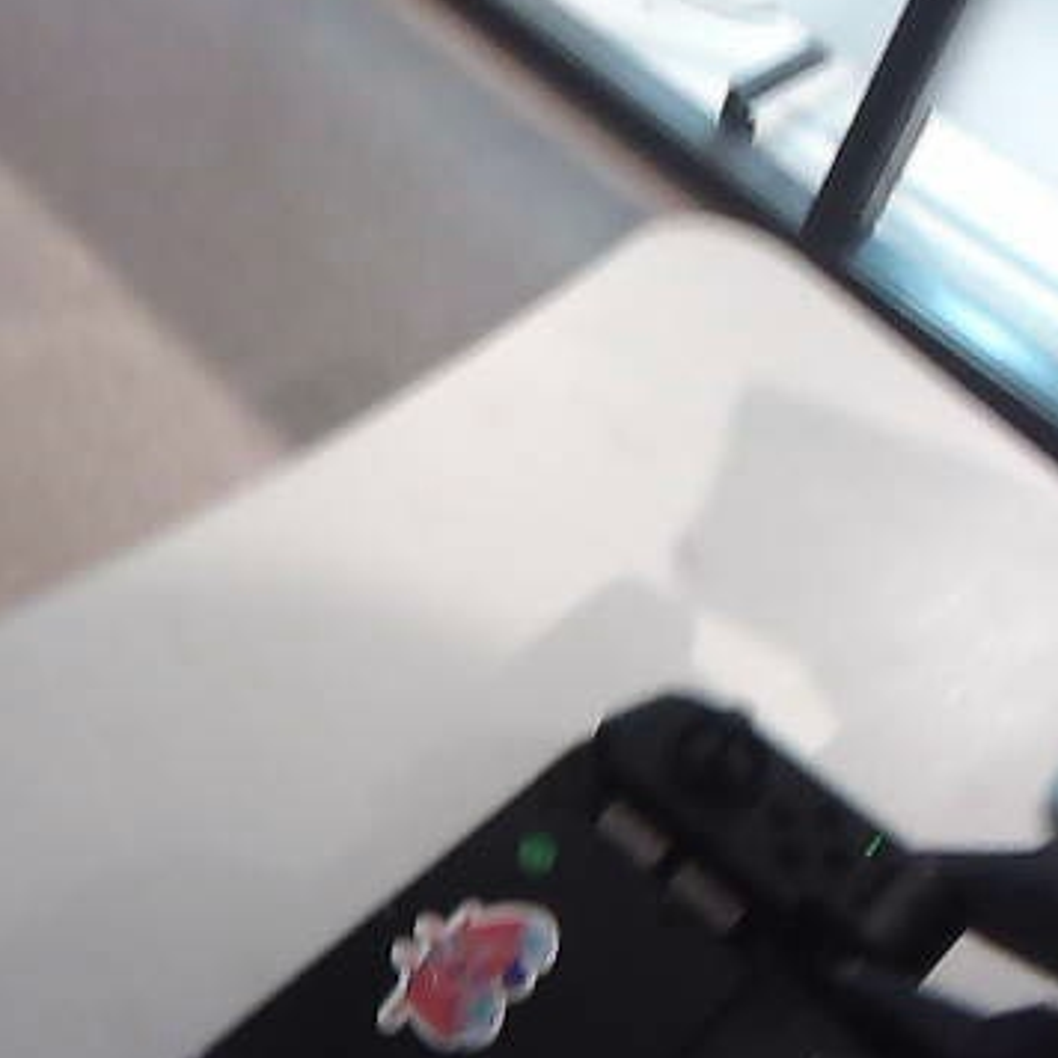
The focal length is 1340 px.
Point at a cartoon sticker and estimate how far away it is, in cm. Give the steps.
Location: (474, 964)
Opposite edges: (453, 1050), (484, 904)
Apparent size = sqrt((484 - 453)**2 + (1050 - 904)**2) = 149 px
Actual size ~ 3.8 cm
Depth = focal length * actual size / apparent size = 1340 * 3.8 / 149 = 34.2 cm
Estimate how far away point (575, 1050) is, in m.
0.336
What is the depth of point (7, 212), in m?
1.532
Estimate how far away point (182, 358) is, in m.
1.451
